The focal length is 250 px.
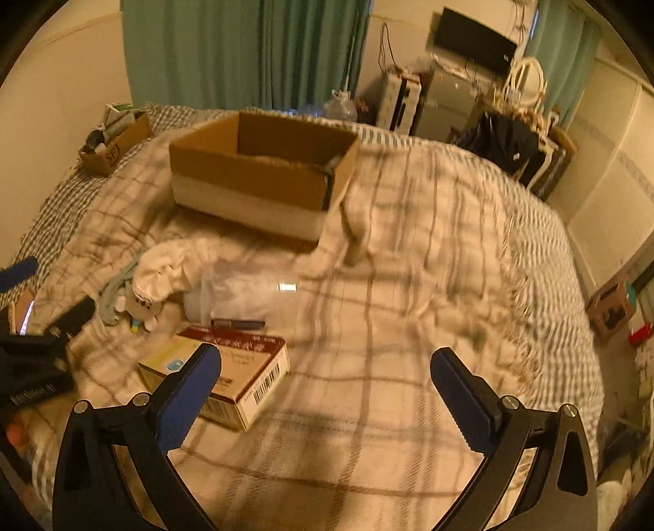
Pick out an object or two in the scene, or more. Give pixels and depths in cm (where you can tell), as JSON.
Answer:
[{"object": "open cardboard box", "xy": [262, 172], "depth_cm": 24.1}, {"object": "red-and-white medicine carton", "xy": [223, 374]}, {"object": "smaller cardboard box", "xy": [113, 143]}, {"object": "clear plastic bottle", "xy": [245, 294]}]

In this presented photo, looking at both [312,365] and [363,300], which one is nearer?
[312,365]

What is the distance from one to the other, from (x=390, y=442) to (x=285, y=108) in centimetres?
265.2

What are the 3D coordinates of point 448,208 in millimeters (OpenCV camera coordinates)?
(207, -112, 382)

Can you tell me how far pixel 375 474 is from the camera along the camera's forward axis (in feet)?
0.380

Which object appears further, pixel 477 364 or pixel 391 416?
pixel 477 364

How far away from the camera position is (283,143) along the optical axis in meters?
0.389

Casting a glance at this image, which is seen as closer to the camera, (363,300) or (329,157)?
(363,300)

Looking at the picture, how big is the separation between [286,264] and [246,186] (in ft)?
0.338

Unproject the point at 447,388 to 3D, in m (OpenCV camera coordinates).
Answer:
(0.048, 0.045, 0.084)

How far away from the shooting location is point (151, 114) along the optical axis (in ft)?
1.868

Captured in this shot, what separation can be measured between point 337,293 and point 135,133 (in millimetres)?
724

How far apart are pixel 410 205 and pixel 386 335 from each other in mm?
235

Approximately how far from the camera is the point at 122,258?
285 mm

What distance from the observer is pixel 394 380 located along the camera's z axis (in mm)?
186

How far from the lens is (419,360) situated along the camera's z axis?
20.9 centimetres

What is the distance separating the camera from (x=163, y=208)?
1.058 feet

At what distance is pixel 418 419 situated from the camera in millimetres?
154
